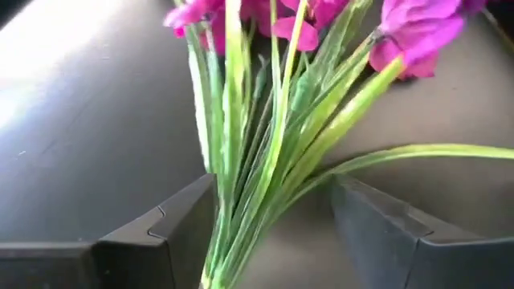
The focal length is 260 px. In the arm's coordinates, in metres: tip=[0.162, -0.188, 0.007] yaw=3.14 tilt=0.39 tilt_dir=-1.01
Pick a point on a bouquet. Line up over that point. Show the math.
Bouquet: at (250, 107)
Where the gripper would land: (282, 184)
Offset right in the image ≈ -0.016 m
Offset up in the image ≈ 0.034 m
Image right, in the arm's axes = (cos(yaw), sin(yaw)) = (cos(3.14), sin(3.14)) = (-1.000, 0.002)
Image up, in the arm's axes = (-sin(yaw), cos(yaw)) = (-0.002, -1.000)
Move = offset right * image right + offset up * image up = -0.016 * (-1.000, 0.002) + 0.034 * (-0.002, -1.000) = (0.016, -0.034) m
New position = tip + move = (0.162, -0.188) + (0.016, -0.034) = (0.178, -0.222) m
Length of the move = sqrt(0.016^2 + (-0.034)^2) = 0.038 m
Lined up before moving (within 0.02 m)? 0.038 >= 0.02, so no
